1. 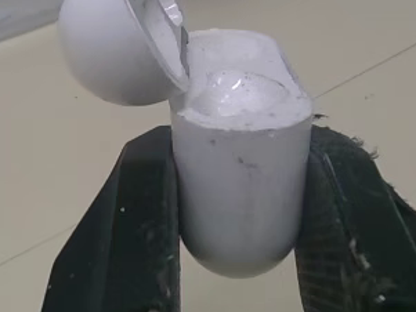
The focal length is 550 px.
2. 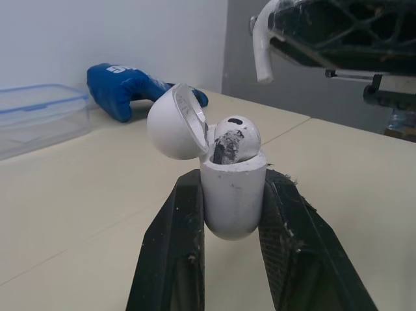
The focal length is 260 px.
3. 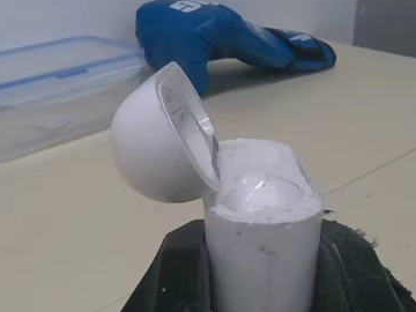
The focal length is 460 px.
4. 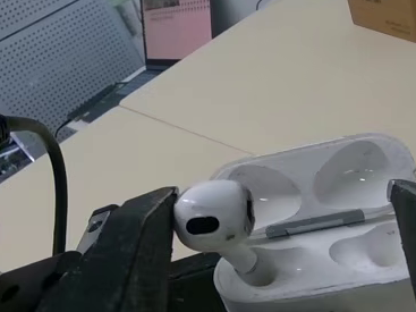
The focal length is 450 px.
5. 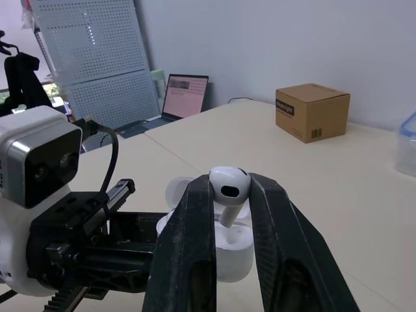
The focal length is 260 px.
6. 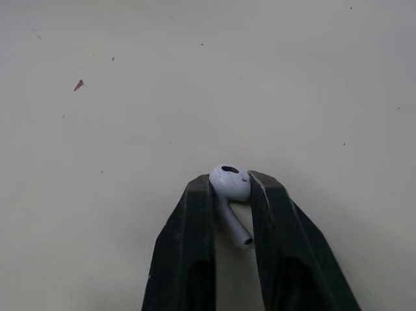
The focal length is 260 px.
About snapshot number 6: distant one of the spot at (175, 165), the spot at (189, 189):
The spot at (175, 165)
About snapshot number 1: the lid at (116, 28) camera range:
7 cm
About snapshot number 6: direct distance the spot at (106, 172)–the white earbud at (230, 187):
5 cm
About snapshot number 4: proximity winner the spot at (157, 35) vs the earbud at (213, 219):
The earbud at (213, 219)
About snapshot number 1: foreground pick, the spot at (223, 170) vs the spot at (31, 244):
The spot at (223, 170)
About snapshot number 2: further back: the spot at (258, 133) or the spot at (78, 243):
The spot at (78, 243)
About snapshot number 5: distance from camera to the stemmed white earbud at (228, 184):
9 cm
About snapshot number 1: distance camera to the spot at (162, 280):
6 cm
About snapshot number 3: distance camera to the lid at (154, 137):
7 cm
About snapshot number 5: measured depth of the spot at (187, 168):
53 cm
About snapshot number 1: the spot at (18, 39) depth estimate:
46 cm
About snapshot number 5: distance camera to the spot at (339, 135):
56 cm
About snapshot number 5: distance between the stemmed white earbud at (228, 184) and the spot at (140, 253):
7 cm
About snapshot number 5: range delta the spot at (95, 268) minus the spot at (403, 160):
-28 cm
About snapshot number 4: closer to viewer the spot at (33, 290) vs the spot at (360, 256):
The spot at (360, 256)
